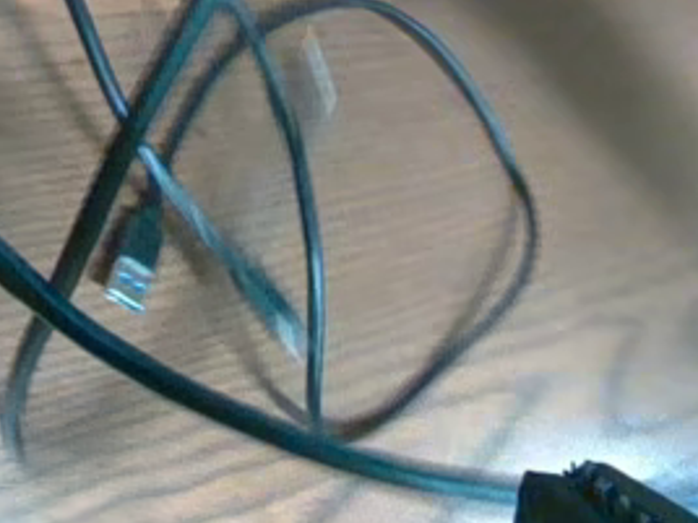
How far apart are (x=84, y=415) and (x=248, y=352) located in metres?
0.065

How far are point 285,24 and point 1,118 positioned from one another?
129 mm

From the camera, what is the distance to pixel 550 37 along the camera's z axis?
45.8cm

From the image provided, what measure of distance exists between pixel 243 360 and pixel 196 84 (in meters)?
0.099

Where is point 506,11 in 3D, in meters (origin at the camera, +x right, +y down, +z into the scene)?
(0.076, -0.124, 0.435)

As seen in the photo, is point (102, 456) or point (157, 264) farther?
point (157, 264)

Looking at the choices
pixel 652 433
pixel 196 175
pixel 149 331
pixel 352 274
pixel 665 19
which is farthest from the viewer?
pixel 665 19

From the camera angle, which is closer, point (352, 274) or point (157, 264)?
point (157, 264)

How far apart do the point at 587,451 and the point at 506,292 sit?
0.084 metres

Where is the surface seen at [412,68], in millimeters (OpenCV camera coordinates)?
(26, -85, 379)

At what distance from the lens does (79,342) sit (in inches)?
9.86

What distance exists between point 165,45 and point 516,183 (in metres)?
0.192

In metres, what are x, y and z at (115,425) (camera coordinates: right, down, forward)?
(-0.072, 0.051, 0.255)

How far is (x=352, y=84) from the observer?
35.2 cm

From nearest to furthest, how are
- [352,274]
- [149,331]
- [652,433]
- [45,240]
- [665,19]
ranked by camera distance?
1. [45,240]
2. [149,331]
3. [352,274]
4. [652,433]
5. [665,19]

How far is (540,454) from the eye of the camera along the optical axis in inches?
15.49

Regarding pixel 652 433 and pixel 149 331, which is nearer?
pixel 149 331

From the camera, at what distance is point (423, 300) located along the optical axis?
0.358 metres

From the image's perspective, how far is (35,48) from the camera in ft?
0.836

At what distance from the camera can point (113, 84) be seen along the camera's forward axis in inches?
10.75

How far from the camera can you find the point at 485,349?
38.0cm

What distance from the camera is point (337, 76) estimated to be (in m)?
0.347

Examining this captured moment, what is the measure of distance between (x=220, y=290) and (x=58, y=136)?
0.076m
